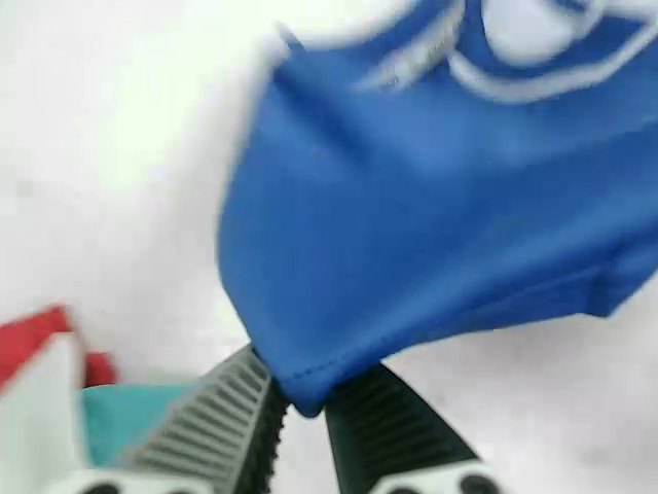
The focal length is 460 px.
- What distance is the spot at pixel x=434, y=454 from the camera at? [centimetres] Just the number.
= 8.2
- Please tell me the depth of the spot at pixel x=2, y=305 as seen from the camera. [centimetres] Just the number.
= 31.9
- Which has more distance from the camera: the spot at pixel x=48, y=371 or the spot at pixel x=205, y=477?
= spot at pixel x=48, y=371
